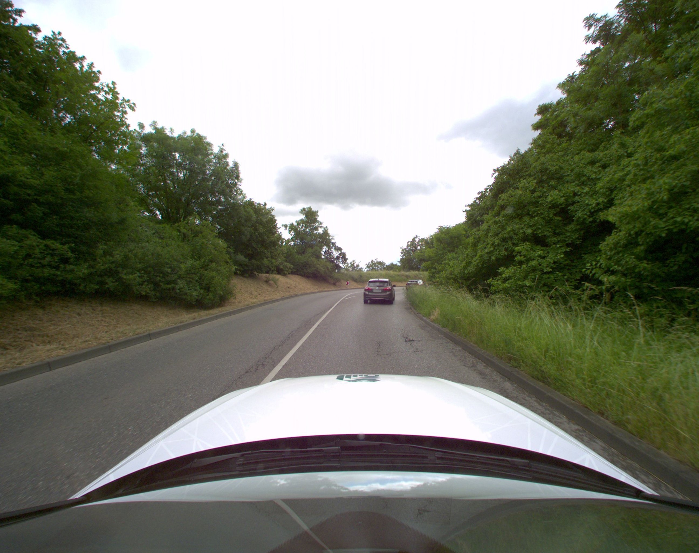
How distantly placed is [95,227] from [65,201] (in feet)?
2.93

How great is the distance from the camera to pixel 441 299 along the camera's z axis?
8.06m

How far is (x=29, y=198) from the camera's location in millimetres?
5892

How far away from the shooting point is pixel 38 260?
226 inches

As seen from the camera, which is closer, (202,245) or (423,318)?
(423,318)

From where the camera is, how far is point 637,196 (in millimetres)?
4244

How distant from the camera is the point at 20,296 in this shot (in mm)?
6168

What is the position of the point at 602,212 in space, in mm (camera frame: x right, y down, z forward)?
(4432, -1105, 4670)

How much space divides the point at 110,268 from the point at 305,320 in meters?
6.33

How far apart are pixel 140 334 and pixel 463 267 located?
10863 millimetres

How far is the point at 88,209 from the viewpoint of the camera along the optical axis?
6.83 m

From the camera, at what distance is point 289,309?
12.2m

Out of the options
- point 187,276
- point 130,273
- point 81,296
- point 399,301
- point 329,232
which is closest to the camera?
point 81,296

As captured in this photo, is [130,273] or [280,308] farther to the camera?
[280,308]

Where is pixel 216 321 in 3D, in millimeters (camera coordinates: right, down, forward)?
(-4656, 1565, 8861)

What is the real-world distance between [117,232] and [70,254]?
5.17 ft

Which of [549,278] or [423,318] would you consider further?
[423,318]

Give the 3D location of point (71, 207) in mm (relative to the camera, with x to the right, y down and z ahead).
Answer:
(-7367, -1737, 6806)

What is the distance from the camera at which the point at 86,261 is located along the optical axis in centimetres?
741

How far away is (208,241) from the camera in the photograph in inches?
499

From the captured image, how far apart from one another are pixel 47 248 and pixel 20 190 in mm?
1382

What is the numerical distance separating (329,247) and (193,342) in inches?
1418

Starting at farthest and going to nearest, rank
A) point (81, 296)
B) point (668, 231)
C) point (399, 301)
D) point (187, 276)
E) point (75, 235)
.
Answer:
point (399, 301), point (187, 276), point (81, 296), point (75, 235), point (668, 231)
